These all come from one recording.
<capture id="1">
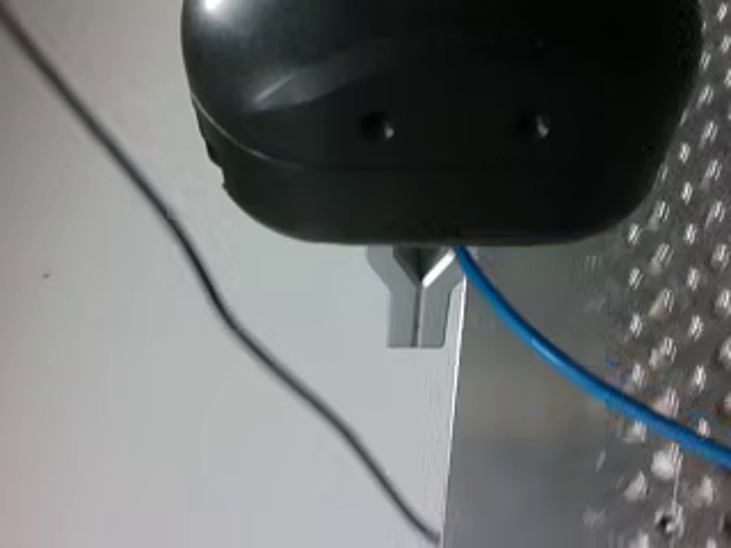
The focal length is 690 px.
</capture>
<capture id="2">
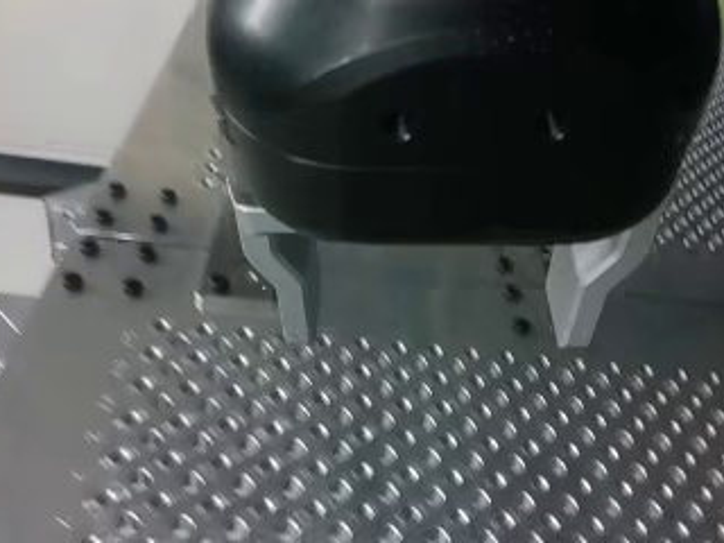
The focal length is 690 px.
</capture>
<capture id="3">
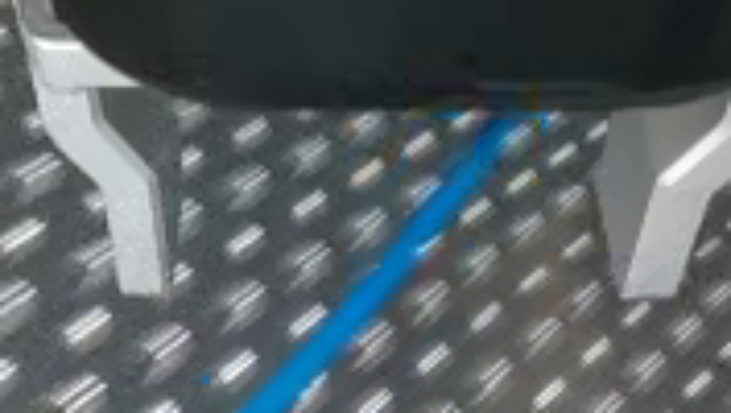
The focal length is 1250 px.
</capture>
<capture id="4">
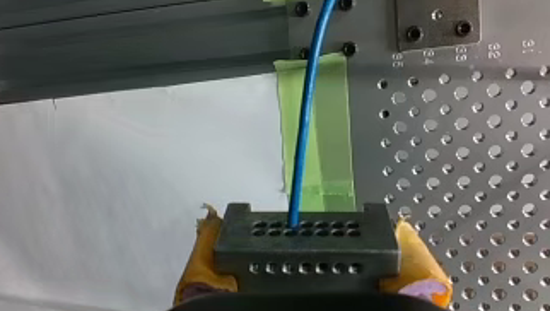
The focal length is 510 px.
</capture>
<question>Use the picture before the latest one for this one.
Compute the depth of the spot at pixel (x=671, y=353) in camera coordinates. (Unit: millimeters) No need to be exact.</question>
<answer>285</answer>
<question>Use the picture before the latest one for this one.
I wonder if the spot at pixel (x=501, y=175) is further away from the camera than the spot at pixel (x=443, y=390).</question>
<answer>yep</answer>
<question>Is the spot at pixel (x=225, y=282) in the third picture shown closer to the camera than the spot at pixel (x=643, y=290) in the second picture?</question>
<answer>yep</answer>
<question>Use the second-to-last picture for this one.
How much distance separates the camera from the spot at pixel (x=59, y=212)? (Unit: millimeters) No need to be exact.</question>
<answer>221</answer>
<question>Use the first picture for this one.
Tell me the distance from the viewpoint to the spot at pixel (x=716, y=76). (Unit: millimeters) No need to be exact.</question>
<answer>300</answer>
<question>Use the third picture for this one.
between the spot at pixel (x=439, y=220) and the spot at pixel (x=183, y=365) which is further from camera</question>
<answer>spot at pixel (x=439, y=220)</answer>
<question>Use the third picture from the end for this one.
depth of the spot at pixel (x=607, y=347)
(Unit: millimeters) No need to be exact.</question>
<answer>385</answer>
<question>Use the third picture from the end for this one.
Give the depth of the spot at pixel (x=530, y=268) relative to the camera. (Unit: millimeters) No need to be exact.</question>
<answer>435</answer>
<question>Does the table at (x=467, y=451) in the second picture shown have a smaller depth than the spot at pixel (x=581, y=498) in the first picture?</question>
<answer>nope</answer>
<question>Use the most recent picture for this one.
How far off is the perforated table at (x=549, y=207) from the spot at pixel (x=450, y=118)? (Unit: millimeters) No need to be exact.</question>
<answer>87</answer>
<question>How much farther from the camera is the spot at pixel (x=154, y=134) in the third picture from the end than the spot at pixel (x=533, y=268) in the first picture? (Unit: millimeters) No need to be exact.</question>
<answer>215</answer>
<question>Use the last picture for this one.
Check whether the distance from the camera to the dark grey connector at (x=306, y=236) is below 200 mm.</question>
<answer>yep</answer>
